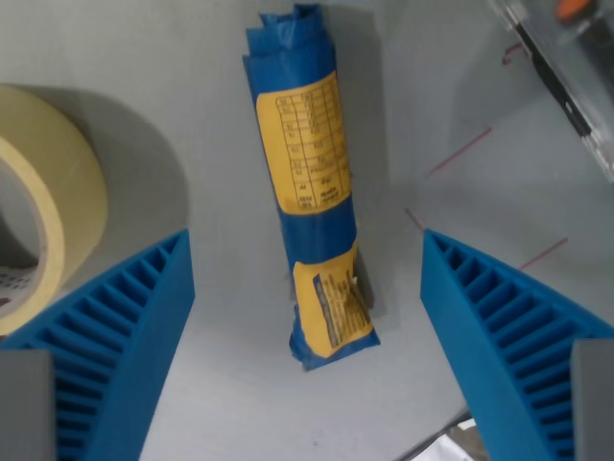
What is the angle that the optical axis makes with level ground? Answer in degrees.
Approx. 68 degrees
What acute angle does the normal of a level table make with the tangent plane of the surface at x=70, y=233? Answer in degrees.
Approx. 1 degree
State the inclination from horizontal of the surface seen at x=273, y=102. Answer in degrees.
Approx. 33 degrees
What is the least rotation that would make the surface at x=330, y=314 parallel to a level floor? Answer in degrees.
Approx. 5 degrees
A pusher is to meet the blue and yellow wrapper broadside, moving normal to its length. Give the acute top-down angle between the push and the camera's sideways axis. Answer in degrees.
Approx. 13 degrees
